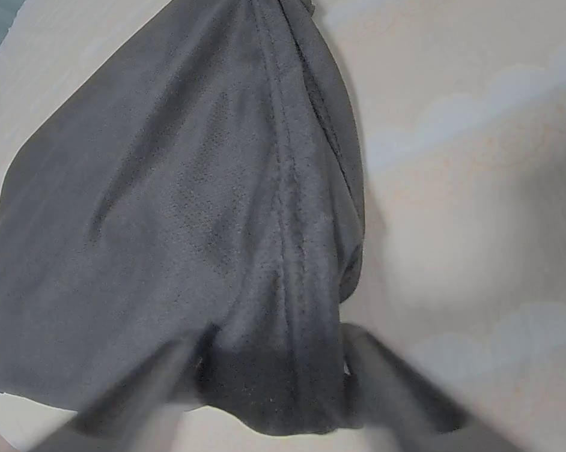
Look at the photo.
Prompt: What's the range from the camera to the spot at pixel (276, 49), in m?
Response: 0.141 metres

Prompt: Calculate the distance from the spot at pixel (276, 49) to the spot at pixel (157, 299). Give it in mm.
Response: 143 millimetres

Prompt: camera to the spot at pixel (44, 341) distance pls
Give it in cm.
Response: 19.9 centimetres

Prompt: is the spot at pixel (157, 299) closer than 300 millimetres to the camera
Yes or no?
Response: yes

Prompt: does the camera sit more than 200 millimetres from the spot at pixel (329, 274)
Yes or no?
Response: no

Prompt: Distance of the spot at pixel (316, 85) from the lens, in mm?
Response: 137 millimetres

